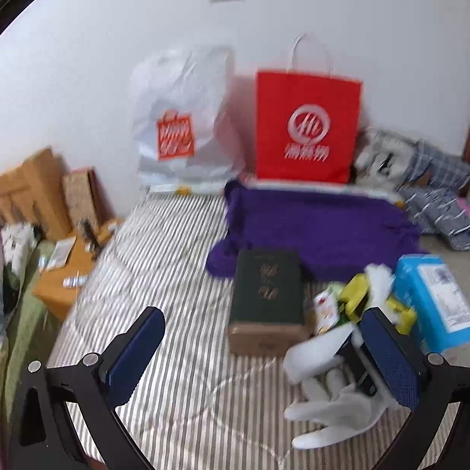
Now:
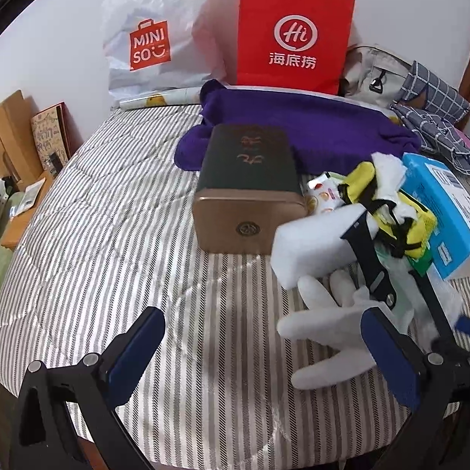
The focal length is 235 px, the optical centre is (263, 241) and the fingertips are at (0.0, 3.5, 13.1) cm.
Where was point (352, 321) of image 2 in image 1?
[339, 410]
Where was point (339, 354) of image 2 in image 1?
[328, 427]
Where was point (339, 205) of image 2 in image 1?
[334, 323]
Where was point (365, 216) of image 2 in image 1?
[352, 335]
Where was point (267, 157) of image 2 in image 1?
[281, 290]
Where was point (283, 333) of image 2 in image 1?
[287, 417]
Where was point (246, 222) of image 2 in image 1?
[265, 341]
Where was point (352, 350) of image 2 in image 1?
[337, 426]
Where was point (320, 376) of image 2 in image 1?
[313, 441]
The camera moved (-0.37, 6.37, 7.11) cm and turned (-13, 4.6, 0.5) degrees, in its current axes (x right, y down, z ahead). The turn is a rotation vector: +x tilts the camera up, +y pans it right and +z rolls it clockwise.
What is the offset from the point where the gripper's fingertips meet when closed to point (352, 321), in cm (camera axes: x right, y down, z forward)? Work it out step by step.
In image 1: (339, 410)
Lens distortion: too large to triangulate
Depth: about 13.5 cm
Right of the camera: about 5.6 cm
Down from the camera: about 5.0 cm
Offset = (right, down, depth) - fingertips = (5.6, 5.0, 13.5) - (0.0, 3.5, 13.1) = (5.6, 1.5, 0.4) cm
If I closed now, would that point be between the fingertips? no
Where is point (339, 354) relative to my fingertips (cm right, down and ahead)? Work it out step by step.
In image 1: (328, 427)
Lens distortion: too large to triangulate
Depth: about 14.3 cm
Right of the camera: about 5.2 cm
Down from the camera: about 7.7 cm
Offset = (right, down, depth) - fingertips = (5.2, 7.7, 14.3) - (0.0, 3.5, 13.1) = (5.2, 4.2, 1.2) cm
If I closed now, would that point be between the fingertips? no
